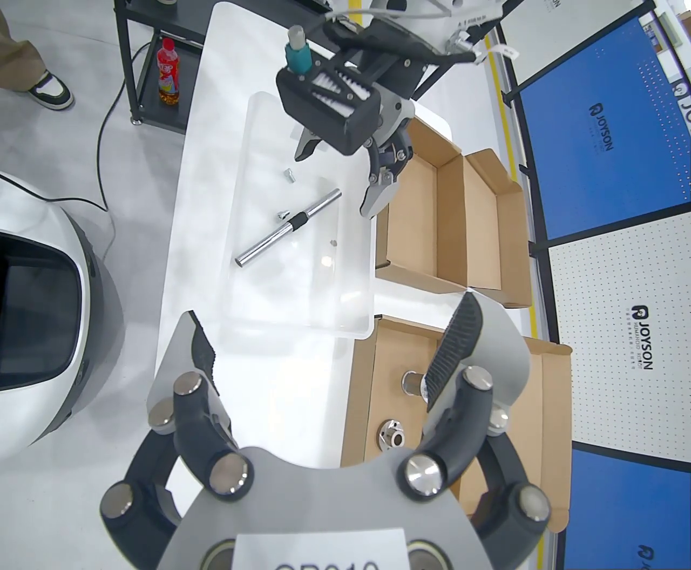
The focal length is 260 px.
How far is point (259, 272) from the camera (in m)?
0.37
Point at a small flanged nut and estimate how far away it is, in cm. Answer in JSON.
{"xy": [390, 436], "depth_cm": 38.8}
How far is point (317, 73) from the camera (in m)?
0.16
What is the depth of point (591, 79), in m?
1.25
